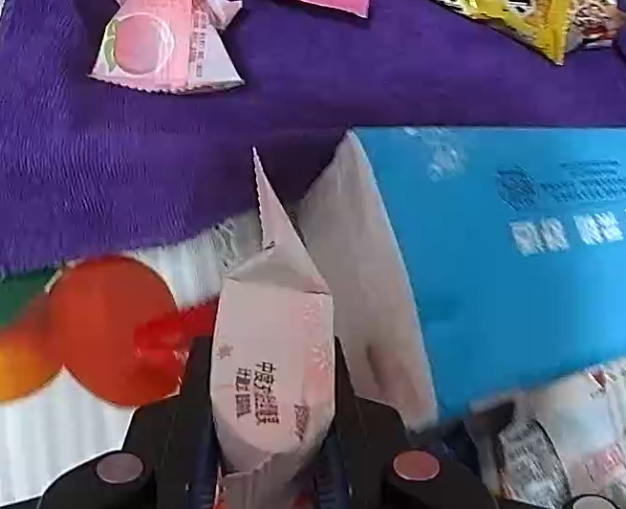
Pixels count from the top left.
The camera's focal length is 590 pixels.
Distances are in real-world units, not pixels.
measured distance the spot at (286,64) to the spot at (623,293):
6.4 inches
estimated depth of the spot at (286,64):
9.5 inches
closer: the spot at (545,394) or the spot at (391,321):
The spot at (391,321)
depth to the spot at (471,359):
5.8 inches
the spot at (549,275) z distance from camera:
6.5 inches
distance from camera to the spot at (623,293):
6.8 inches
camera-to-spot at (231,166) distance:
7.1 inches
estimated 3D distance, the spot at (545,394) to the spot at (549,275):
2.3 inches
